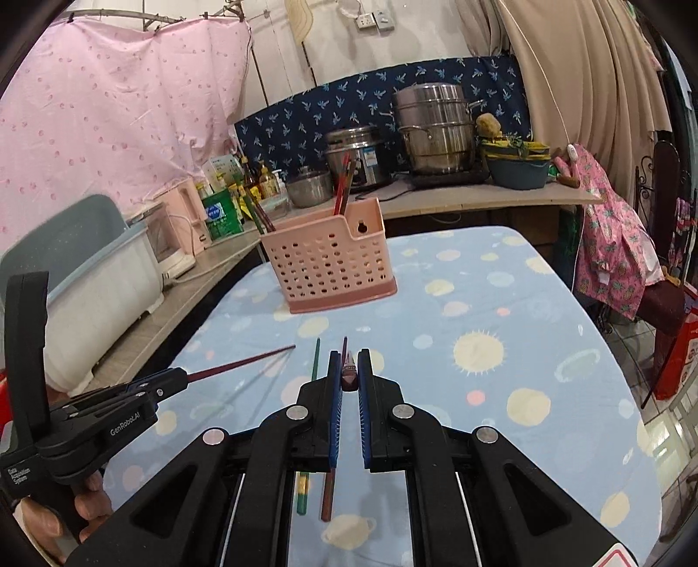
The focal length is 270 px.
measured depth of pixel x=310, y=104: 41.0 in
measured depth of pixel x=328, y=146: 37.1 in
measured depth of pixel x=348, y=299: 17.1 in
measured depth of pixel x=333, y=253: 15.5 in
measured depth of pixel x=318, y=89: 38.9 in
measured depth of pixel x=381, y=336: 13.8 in
